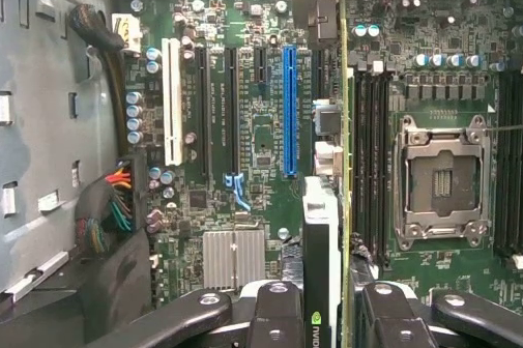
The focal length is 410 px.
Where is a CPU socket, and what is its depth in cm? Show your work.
Pixel: (441, 164)
Edges: (440, 128), (442, 237)
Apparent size = sqrt((442 - 440)**2 + (237 - 128)**2) = 109 px
Real size ~ 8.3 cm
Distance from the camera = focal length * real size / apparent size = 410 * 8.3 / 109 = 31.2 cm
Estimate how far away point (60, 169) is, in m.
0.211
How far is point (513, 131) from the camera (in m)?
0.311
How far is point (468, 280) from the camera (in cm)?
32.0
